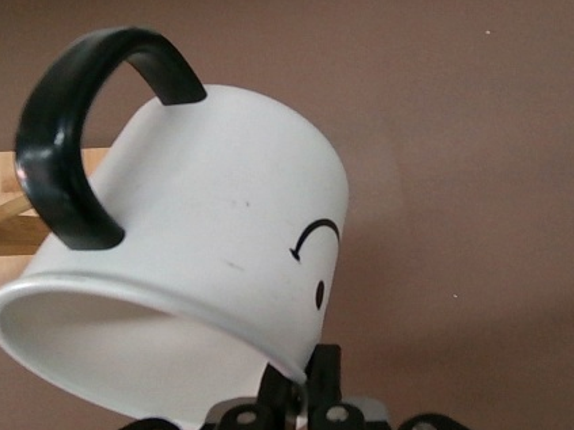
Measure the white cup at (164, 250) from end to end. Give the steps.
Real size ≈ 11.4 cm
Edges: (128, 414), (201, 86)
Size in the image = √((201 - 128)² + (414 - 86)²) = 336 px
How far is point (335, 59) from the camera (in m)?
0.473
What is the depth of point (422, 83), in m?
0.464
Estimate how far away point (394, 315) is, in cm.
43.9
